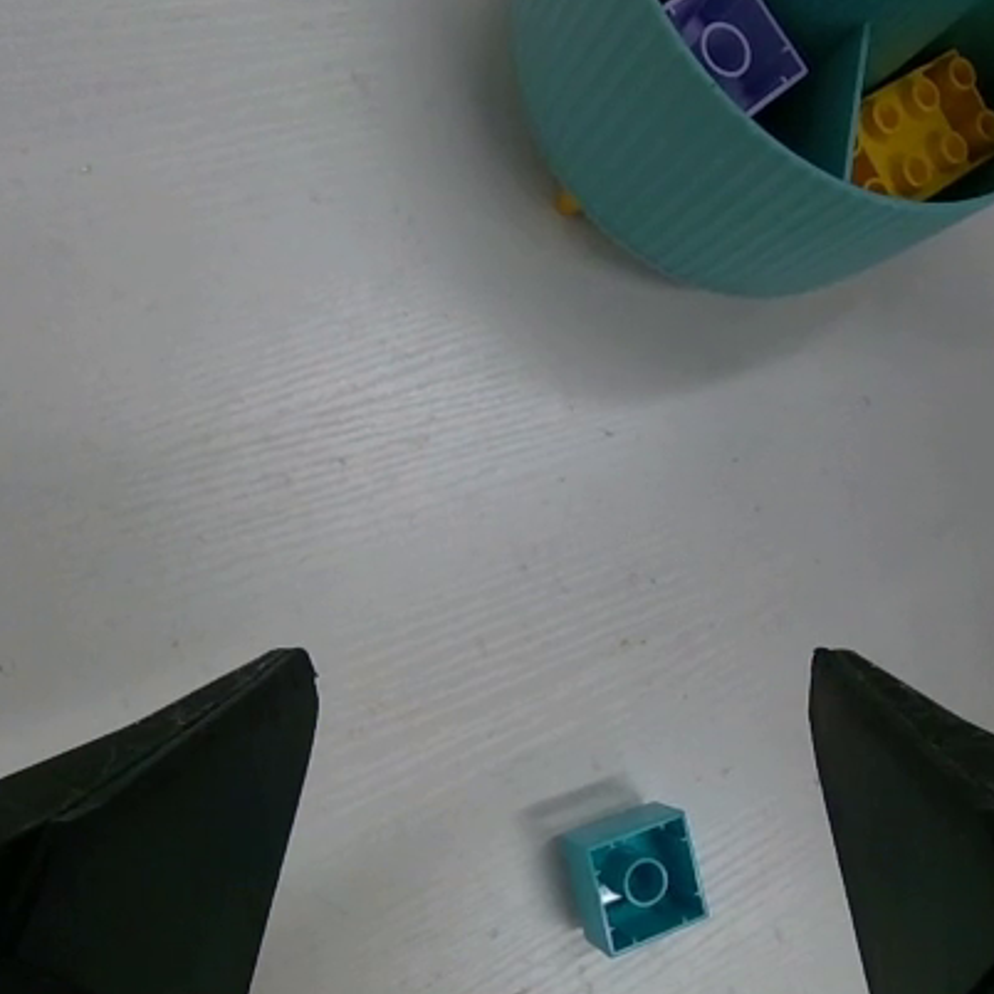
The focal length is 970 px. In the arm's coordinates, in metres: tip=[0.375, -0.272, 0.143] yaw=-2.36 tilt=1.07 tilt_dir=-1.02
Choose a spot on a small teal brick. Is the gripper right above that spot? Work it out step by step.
Small teal brick: pixel (636, 876)
Spot straight below the gripper: (395, 683)
Offset right in the picture ~ 0.069 m
Offset up in the picture ~ -0.056 m
Picture right, in the arm's axes = (cos(yaw), sin(yaw)) = (cos(-2.36), sin(-2.36)) = (-0.710, -0.704)
Picture up, in the arm's axes = (-sin(yaw), cos(yaw)) = (0.704, -0.710)
Move = offset right * picture right + offset up * picture up = 0.069 * (-0.710, -0.704) + (-0.056) * (0.704, -0.710) = (-0.088, -0.009) m
New position = tip + move = (0.375, -0.272) + (-0.088, -0.009) = (0.287, -0.281) m
Distance to move = sqrt((-0.088)**2 + (-0.009)**2) = 0.088 m
Lined up (within 0.02 m)? 0.088 >= 0.02, so no
